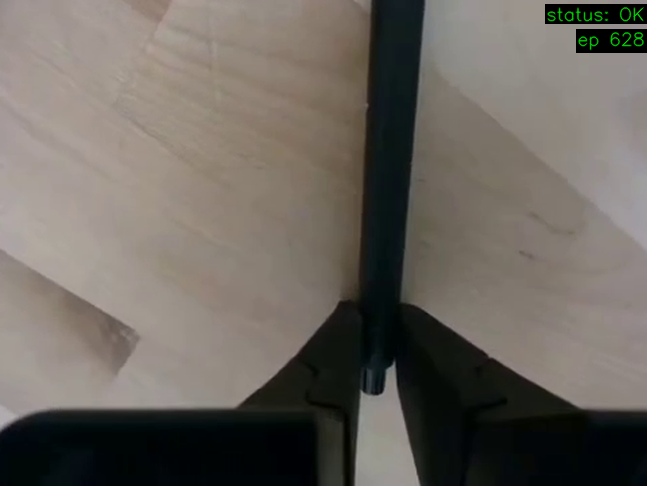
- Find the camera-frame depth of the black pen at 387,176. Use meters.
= 0.074
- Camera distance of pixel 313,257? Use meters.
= 0.077
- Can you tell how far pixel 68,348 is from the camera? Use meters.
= 0.076
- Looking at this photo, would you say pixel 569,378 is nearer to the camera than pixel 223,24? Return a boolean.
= False
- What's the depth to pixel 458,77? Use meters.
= 0.068
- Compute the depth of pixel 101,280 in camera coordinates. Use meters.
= 0.073
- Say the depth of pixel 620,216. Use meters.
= 0.082
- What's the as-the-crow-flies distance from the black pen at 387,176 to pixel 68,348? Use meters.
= 0.064
